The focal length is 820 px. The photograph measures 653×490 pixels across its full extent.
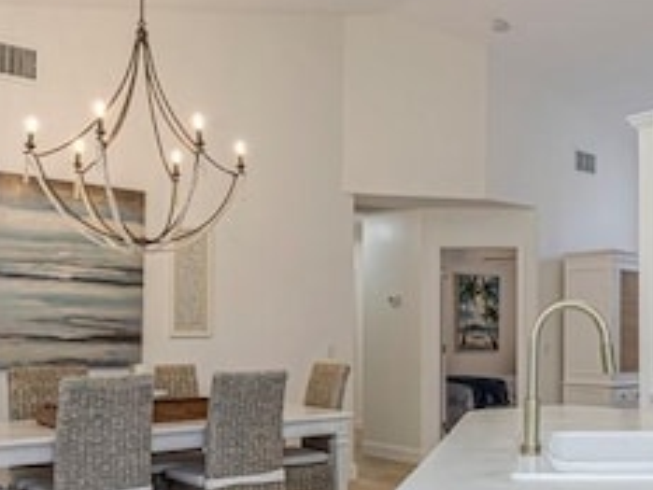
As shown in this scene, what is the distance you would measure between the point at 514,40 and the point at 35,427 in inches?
170

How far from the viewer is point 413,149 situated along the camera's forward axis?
6.41 metres

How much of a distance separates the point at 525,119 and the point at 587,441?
523 centimetres

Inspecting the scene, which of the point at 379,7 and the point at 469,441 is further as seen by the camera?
the point at 379,7

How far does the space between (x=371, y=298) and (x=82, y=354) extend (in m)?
3.38

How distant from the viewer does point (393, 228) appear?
7750 mm

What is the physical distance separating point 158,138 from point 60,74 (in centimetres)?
65

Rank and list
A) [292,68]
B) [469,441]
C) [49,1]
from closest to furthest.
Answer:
[469,441] → [49,1] → [292,68]

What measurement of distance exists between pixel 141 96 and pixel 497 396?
153 inches

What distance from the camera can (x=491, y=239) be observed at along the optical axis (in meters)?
7.14

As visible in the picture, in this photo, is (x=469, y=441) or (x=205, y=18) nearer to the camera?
(x=469, y=441)

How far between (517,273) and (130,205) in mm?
3341

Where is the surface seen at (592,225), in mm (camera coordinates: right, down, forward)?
(2515, -181, 7433)

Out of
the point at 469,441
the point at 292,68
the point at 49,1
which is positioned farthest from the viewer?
the point at 292,68

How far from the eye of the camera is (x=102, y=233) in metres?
4.52

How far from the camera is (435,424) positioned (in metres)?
7.15

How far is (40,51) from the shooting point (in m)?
5.25

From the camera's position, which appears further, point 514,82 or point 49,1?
point 514,82

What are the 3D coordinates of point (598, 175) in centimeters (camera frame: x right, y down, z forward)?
(259, -66, 754)

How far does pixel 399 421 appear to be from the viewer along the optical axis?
7.43 meters

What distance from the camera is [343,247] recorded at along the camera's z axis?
623 cm

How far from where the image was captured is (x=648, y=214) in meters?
4.21

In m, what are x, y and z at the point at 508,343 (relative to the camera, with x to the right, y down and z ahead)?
(1.66, 0.89, 7.18)
